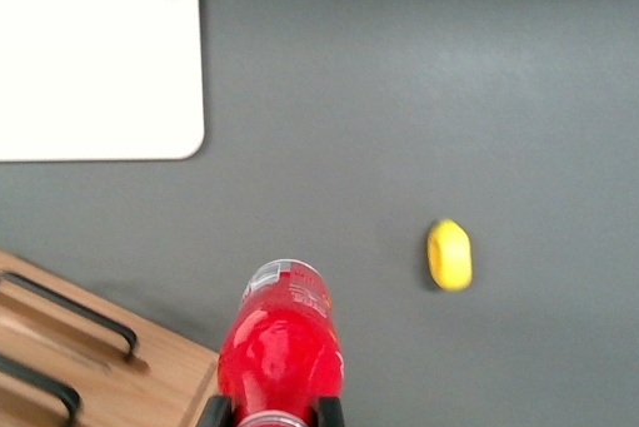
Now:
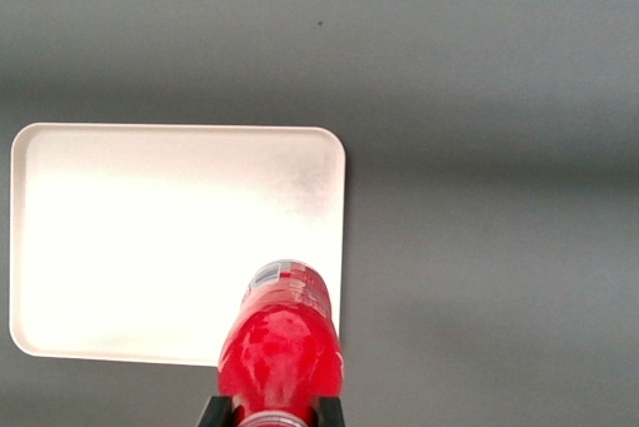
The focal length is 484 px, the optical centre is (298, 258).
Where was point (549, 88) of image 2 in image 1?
out of view
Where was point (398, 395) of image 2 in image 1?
[262, 178]
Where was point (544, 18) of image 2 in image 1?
out of view
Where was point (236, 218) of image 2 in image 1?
[101, 17]
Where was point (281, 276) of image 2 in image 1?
moved
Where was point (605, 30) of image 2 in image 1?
out of view
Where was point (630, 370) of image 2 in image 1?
[464, 145]
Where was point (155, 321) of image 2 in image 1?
[35, 121]
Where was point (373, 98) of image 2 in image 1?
out of view
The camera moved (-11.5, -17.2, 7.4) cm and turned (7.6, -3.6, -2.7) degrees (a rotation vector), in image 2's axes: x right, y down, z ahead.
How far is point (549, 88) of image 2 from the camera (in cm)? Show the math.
Match in image 1: out of view, so can't triangulate
Depth ~ 51.2 cm
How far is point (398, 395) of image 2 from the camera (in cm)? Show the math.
Match in image 1: (262, 178)
Lens distortion: small
Corrected for the turn = (262, 178) rotated by (-7.6, 3.6, 2.7) degrees = (295, 242)
Shift in y = 242 - 395 = -153 px
Pixels from centre = 242 - 258 = -16 px
Depth = (focal length * move down - pixels from centre * move ahead) / shift = (484 * (-17.2) - (-16) * 7.4) / (-153) = (-8324.8 - (-118.4)) / (-153) = -8206.4 / (-153) = 53.6 cm
